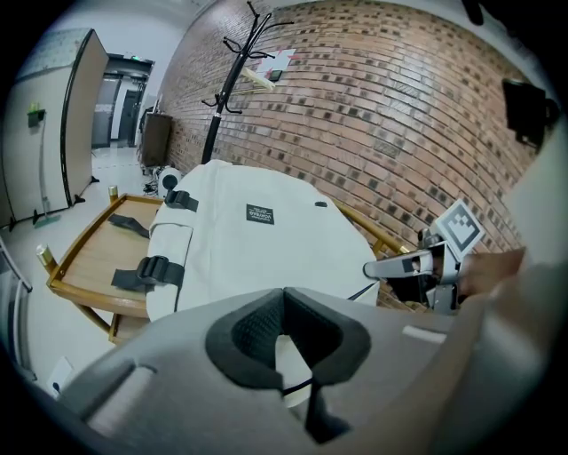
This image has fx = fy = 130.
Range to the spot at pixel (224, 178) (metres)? 0.238 metres
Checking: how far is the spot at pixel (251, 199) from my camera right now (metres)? 0.206 metres
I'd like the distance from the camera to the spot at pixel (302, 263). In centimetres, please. 17.7 centimetres
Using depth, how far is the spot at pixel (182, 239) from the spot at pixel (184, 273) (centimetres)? 4.6 centimetres
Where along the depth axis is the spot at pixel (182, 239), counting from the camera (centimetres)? 15.0 centimetres
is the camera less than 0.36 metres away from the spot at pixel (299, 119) no
